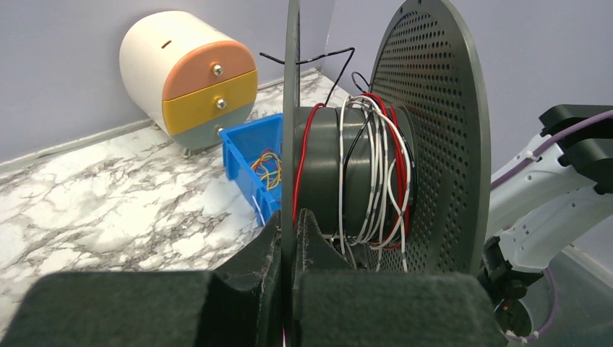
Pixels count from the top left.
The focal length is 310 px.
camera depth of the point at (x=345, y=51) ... 100.5 cm
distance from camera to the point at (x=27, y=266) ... 50.2 cm
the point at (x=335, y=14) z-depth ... 97.1 cm
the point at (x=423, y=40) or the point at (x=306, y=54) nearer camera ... the point at (x=423, y=40)
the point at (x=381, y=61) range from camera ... 21.3 cm
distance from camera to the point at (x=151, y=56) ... 57.0 cm
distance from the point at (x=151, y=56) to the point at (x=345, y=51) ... 62.1 cm
